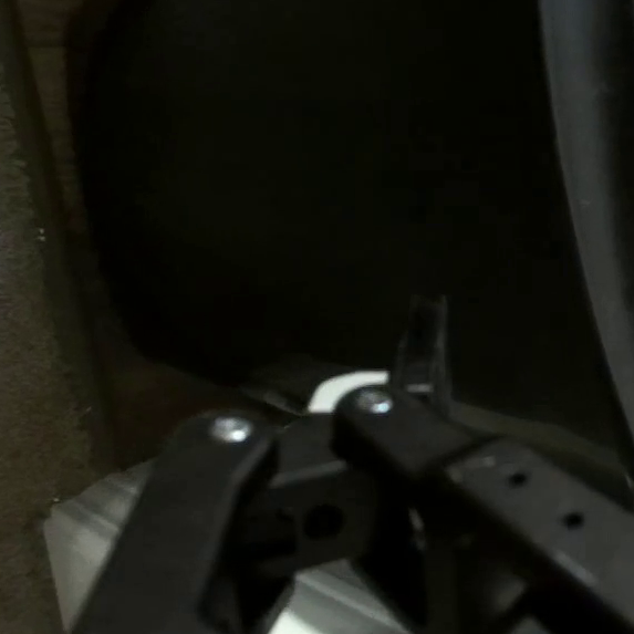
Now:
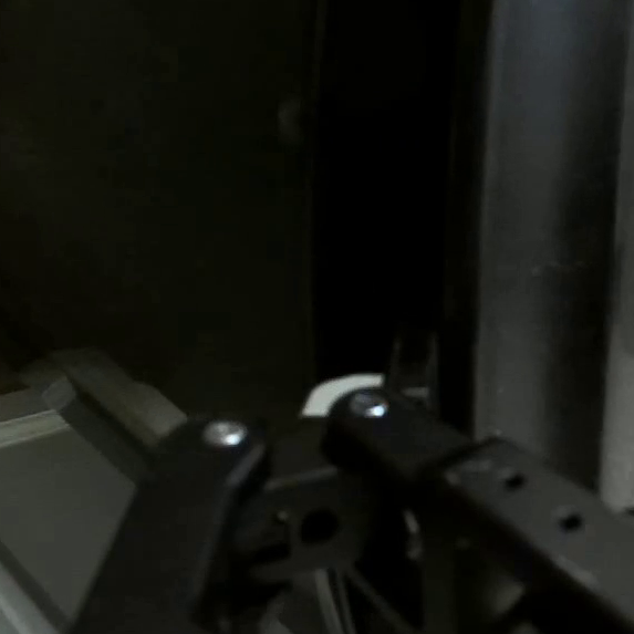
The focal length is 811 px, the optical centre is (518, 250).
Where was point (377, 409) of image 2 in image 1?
on the gripper
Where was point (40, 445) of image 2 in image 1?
hidden
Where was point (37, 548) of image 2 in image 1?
hidden
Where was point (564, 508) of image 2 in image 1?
on the gripper
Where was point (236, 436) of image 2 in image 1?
on the gripper
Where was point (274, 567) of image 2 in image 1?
on the gripper
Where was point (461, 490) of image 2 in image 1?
on the gripper
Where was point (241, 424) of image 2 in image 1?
on the gripper
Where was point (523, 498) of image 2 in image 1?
on the gripper
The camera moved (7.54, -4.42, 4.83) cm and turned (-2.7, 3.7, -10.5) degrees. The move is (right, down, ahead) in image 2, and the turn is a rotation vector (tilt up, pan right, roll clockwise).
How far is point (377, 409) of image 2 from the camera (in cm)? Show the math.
Same point in image 1: it moves with the camera, so can't triangulate
Depth by eye ≈ 11.4 cm
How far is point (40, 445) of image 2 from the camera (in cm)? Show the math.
Same point in image 1: hidden, so can't triangulate
Depth by eye ≈ 56.2 cm
